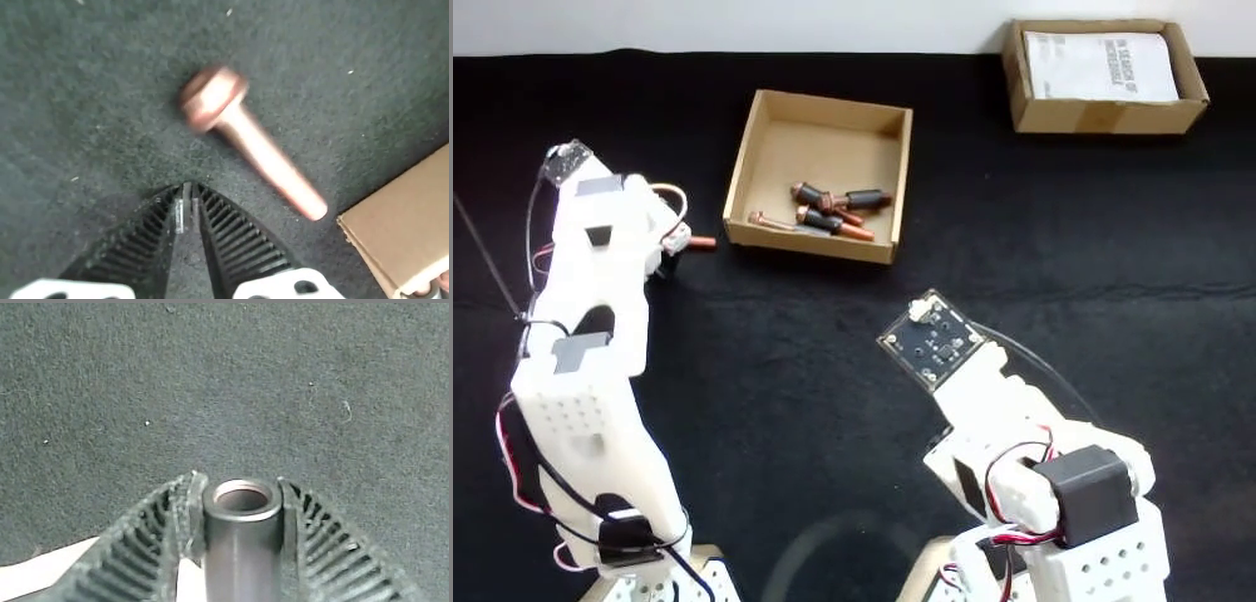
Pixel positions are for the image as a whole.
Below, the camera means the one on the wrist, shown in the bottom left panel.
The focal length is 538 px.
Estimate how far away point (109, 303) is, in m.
0.233
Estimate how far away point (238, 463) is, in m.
0.245
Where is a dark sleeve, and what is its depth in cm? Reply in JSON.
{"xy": [241, 571], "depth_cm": 12.3}
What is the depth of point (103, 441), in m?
0.234
